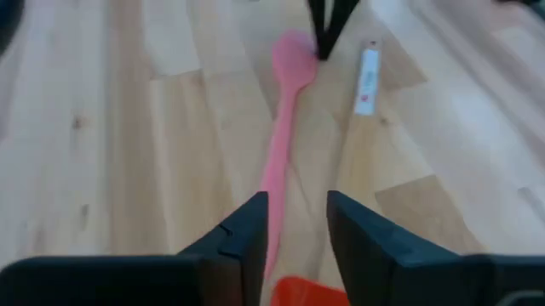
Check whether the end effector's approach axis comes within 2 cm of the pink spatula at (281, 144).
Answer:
yep
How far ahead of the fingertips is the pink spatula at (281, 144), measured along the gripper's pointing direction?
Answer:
~91 mm
